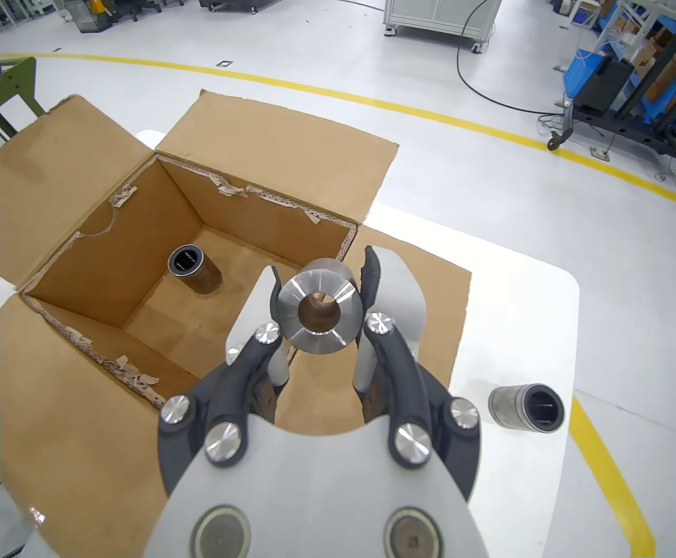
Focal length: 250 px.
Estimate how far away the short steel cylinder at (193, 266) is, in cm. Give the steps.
True span ≈ 8.1 cm
Edge pixels: (174, 251), (218, 286)
Span in pixels = √((218 − 174)² + (286 − 251)²) = 56 px
Depth = focal length × true span ÷ span in pixels = 250 × 8.1 ÷ 56 = 36.2 cm
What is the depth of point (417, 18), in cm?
212.1
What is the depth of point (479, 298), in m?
0.387
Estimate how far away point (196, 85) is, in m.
2.021
